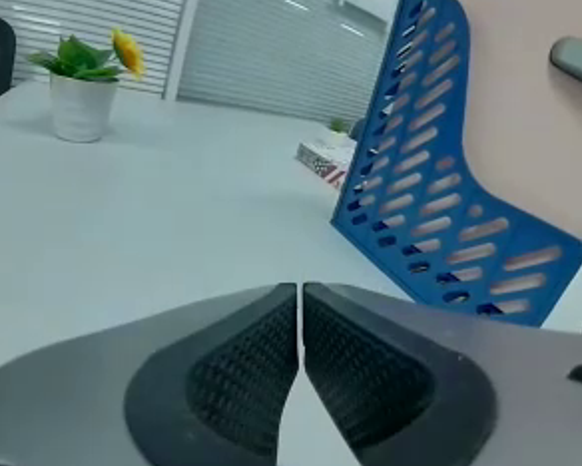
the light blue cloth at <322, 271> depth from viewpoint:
not in frame
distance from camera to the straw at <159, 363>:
not in frame
the surface at <184, 158> distance from viewpoint:
17.3 inches
farther one between the surface at <327, 42> and the surface at <60, 102>:
the surface at <327, 42>
